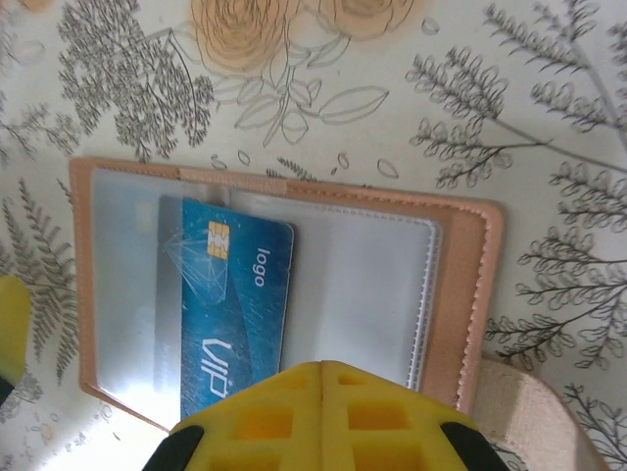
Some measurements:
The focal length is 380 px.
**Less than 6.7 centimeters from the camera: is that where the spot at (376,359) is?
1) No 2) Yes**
1

